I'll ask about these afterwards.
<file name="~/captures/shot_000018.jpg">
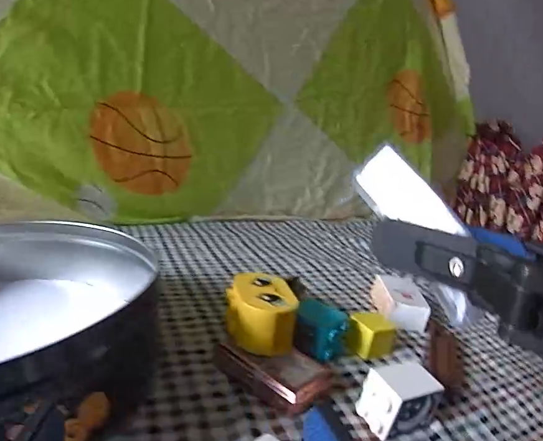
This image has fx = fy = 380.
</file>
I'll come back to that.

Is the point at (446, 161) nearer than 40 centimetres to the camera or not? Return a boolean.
False
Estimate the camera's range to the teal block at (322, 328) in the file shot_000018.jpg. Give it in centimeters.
~24.9 centimetres
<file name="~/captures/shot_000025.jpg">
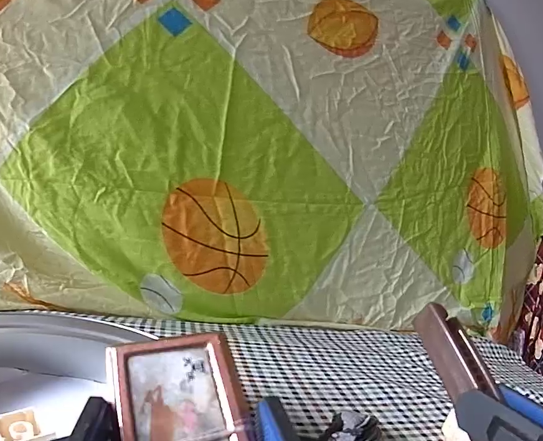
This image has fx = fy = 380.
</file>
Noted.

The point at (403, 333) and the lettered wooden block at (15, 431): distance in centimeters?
~61.5 centimetres
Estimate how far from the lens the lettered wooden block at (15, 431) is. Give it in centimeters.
~14.3 centimetres
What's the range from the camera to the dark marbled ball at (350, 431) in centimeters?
~23.6 centimetres
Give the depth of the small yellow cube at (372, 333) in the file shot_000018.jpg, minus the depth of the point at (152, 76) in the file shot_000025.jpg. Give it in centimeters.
-20.6 centimetres
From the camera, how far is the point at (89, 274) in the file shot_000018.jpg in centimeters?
~31.0 centimetres
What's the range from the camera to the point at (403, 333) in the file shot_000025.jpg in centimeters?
~62.7 centimetres
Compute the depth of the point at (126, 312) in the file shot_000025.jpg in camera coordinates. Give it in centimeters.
~50.0 centimetres
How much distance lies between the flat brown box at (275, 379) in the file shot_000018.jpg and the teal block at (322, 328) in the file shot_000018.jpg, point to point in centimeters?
~5.7 centimetres
